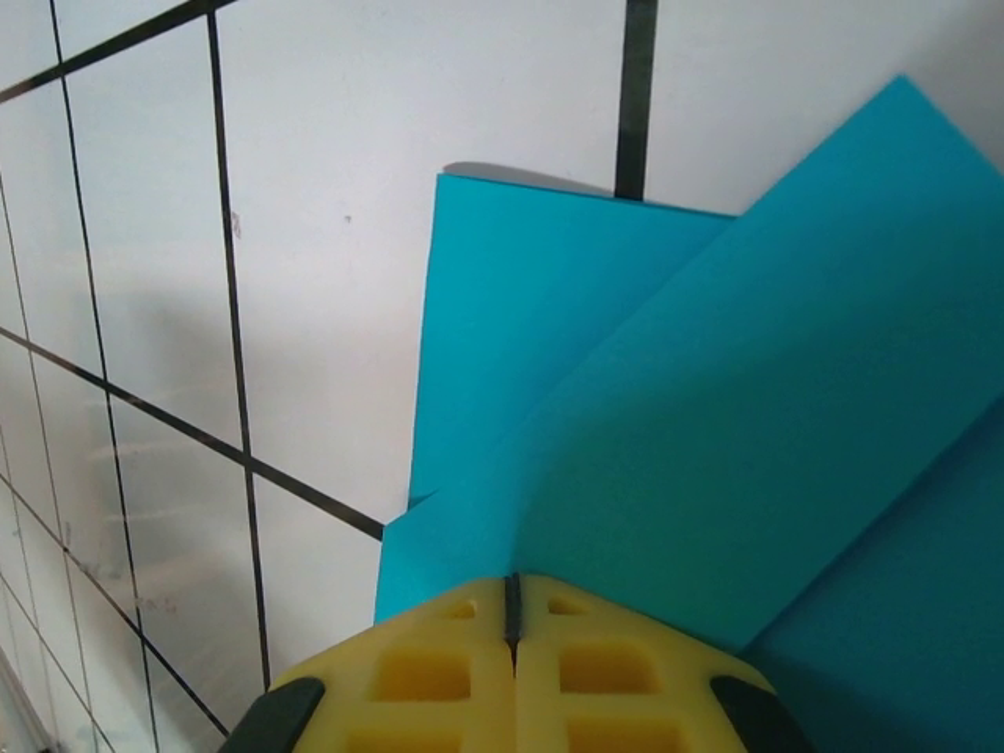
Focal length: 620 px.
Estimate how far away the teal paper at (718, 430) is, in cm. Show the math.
Physical size ≈ 3.4 cm
Opposite edges: (624, 323), (832, 558)
Size in the image = √((832 − 624)² + (558 − 323)²) = 314 px
Distance = focal length × physical size ÷ size in the image = 620 × 3.4 ÷ 314 = 6.7 cm
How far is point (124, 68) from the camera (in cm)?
15.8
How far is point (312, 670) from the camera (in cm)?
6.6
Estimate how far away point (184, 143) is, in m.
0.143
